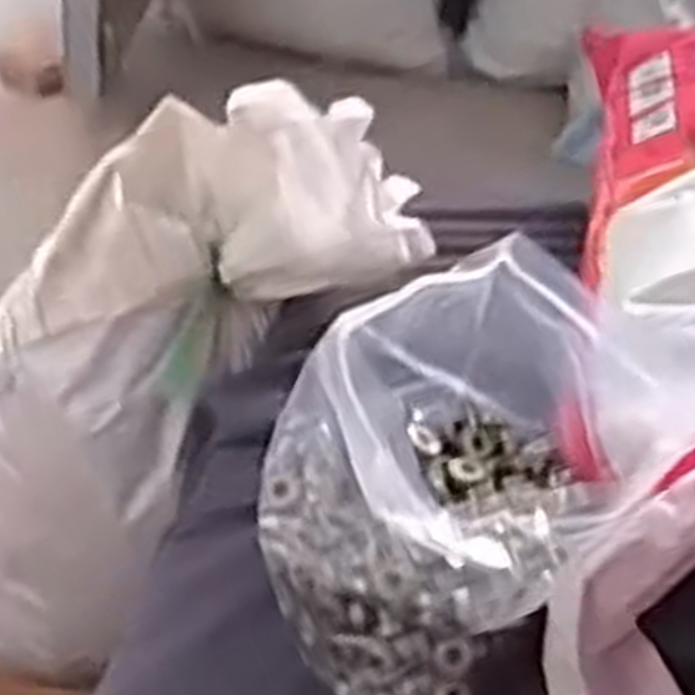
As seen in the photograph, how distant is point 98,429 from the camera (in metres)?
0.91

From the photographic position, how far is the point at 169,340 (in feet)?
3.17

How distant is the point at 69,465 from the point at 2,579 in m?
0.18

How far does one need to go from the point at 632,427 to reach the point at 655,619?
0.11 meters

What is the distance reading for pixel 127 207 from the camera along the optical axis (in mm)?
958

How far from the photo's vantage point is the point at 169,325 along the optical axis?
96.4cm

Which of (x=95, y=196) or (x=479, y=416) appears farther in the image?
(x=95, y=196)

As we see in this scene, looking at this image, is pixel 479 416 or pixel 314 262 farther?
pixel 314 262

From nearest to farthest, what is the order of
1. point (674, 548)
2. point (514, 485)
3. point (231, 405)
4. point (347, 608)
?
1. point (674, 548)
2. point (347, 608)
3. point (514, 485)
4. point (231, 405)

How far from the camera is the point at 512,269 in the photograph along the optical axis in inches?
27.55

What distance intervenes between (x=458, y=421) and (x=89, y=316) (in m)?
0.27

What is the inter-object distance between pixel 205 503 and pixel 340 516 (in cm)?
22.6

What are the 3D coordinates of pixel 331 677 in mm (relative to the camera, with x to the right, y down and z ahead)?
(-9, 171, 698)

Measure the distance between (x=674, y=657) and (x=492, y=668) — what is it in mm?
105

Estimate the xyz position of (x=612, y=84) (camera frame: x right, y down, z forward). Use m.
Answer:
(0.247, -0.243, 1.284)

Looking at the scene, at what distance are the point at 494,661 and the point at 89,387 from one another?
13.88 inches

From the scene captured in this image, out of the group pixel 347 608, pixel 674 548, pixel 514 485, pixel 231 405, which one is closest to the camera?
pixel 674 548

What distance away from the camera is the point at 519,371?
30.21 inches

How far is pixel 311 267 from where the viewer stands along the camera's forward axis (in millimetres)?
952

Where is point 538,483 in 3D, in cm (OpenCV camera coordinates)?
(10.8, 7.7, 76.5)

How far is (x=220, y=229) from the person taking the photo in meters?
1.02

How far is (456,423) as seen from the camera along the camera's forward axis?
2.575 feet

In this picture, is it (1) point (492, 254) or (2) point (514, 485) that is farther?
(2) point (514, 485)
